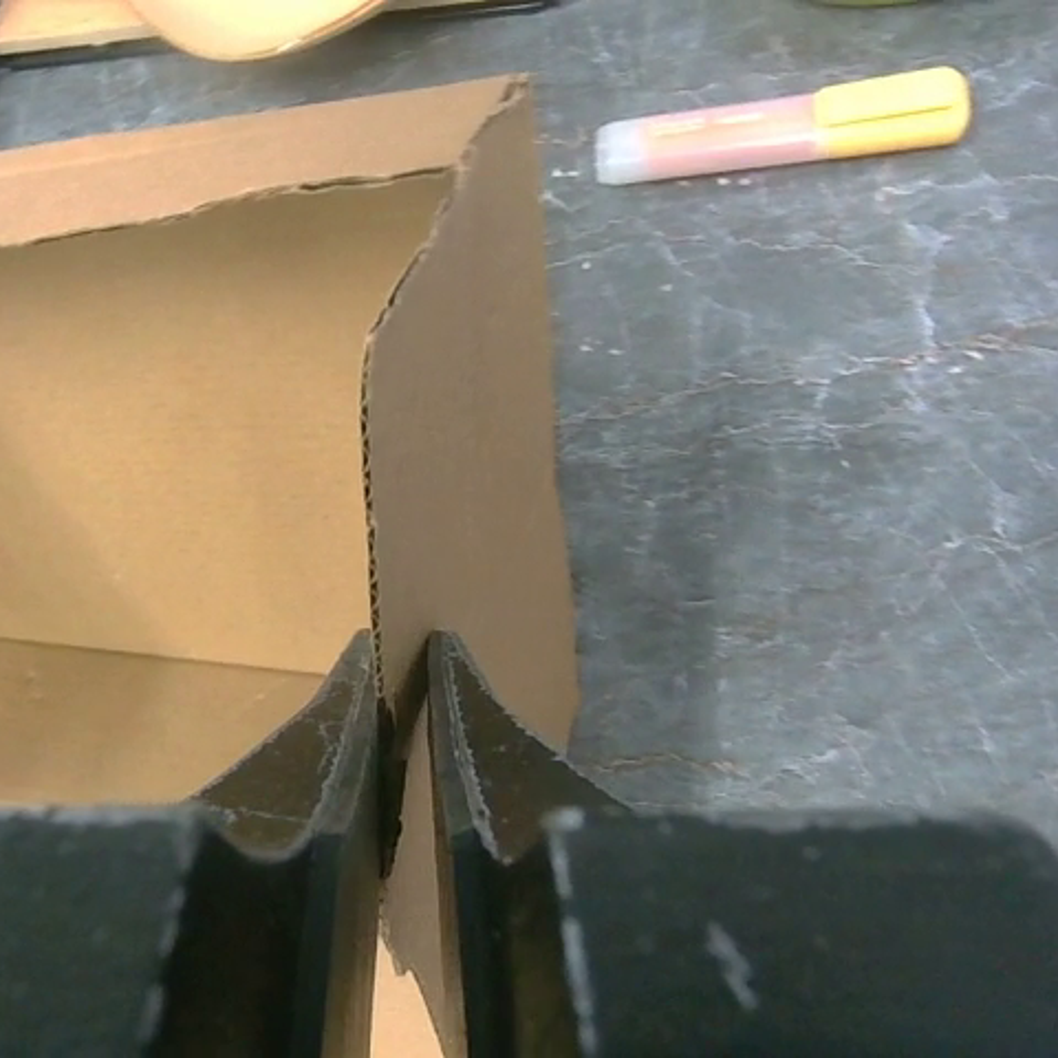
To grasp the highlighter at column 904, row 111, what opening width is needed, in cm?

Roughly 2.1 cm.

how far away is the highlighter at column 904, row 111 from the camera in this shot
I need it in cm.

Roughly 27.1 cm.

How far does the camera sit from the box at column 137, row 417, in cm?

Roughly 23.6 cm.

